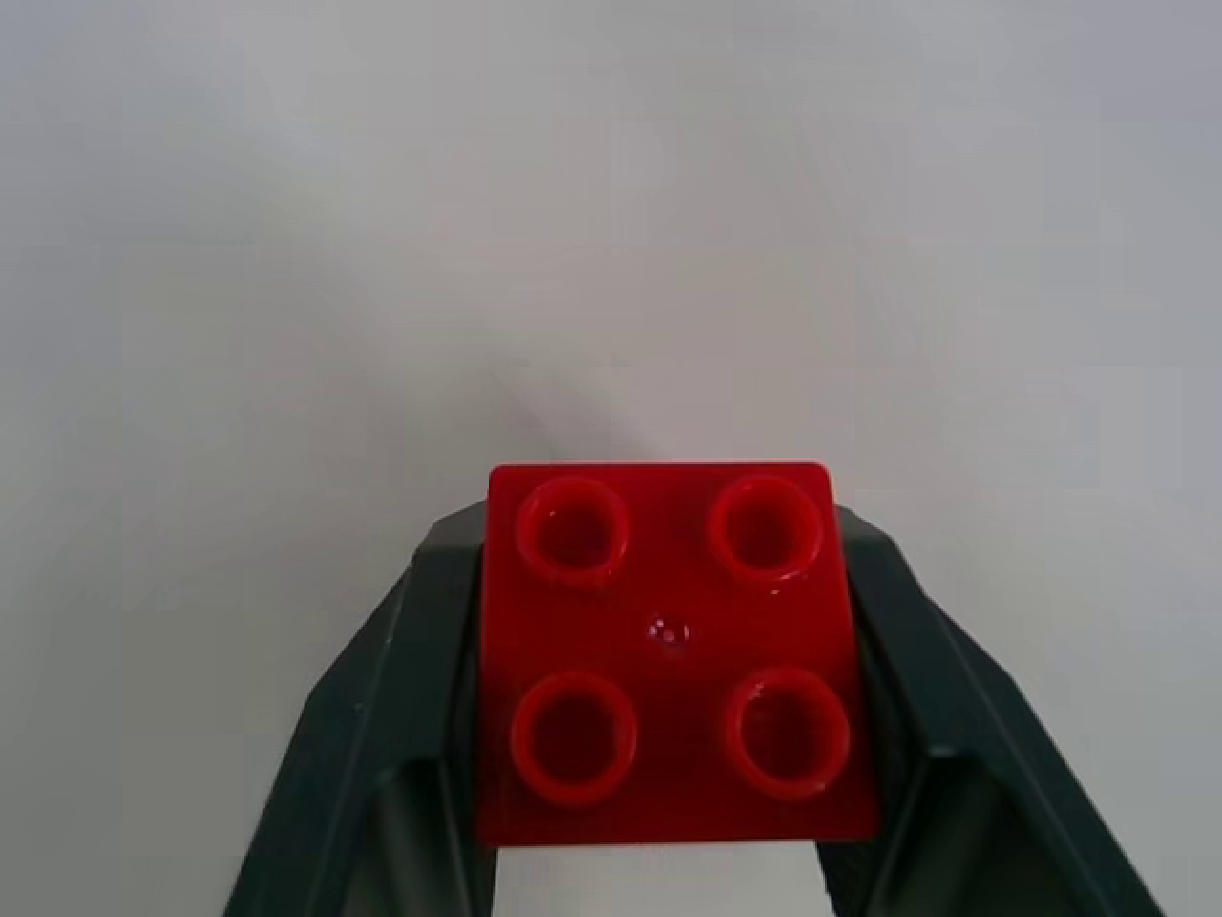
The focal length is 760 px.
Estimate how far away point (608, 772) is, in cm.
6.0
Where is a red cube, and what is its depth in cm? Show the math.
Position in the image: (673, 679)
Edge pixels: (482, 656), (857, 649)
Apparent size = sqrt((857 - 482)^2 + (656 - 649)^2) = 375 px
True size: about 3.3 cm
Depth = focal length * true size / apparent size = 760 * 3.3 / 375 = 6.7 cm
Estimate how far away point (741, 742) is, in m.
0.061
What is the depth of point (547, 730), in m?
0.062
